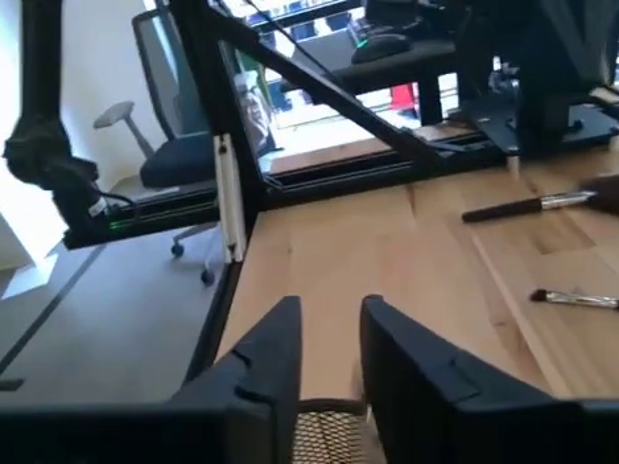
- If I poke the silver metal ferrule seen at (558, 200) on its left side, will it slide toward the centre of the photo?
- no
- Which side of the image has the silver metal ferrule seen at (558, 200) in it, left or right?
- right
